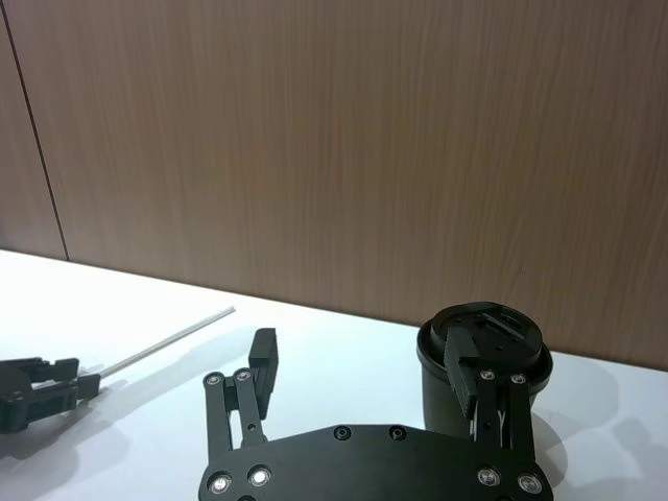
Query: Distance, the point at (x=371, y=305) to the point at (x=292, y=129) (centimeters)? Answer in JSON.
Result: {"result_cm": 22.0}
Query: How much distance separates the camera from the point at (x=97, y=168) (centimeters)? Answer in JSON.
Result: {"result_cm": 54.7}
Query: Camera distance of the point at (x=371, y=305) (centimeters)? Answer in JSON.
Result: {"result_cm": 49.1}
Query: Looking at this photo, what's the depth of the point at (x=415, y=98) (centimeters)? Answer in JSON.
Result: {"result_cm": 38.8}
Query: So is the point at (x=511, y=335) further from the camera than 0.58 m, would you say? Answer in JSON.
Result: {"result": false}
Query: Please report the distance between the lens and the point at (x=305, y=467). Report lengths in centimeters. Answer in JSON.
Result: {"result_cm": 10.8}
